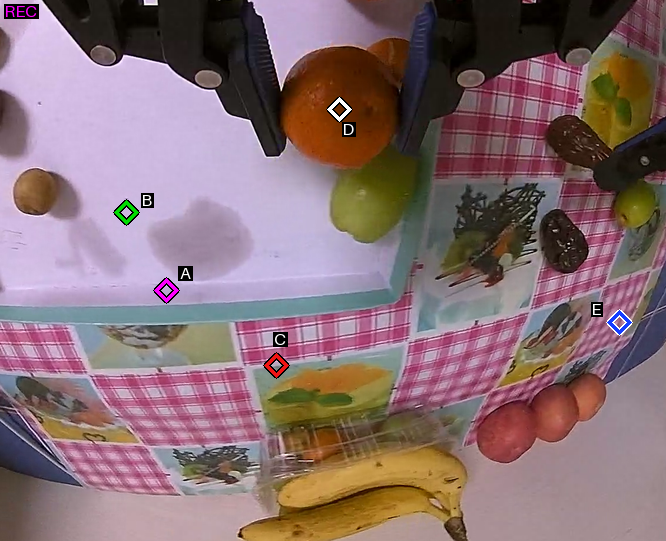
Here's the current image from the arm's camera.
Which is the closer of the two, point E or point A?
Point A.

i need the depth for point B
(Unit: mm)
170 millimetres.

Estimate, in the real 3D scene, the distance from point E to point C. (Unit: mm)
436 millimetres.

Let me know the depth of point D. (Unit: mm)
90 millimetres.

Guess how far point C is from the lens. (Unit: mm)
246 millimetres.

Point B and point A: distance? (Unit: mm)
52 millimetres.

